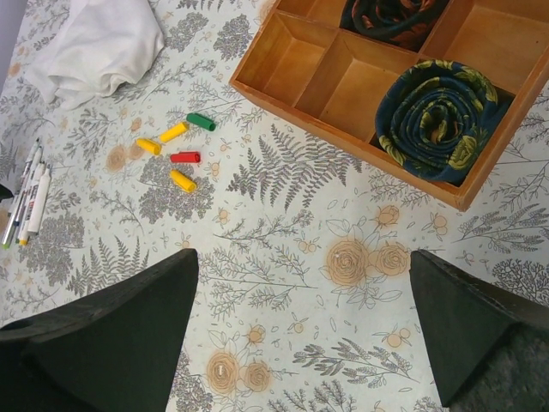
1. Scanning this image right to left, as in Arabic, would you reach the red cap near x=187, y=156 after or before the centre?
after
2. To look directly at the red cap near x=187, y=156, should a person facing the camera head-on turn left or right?
right
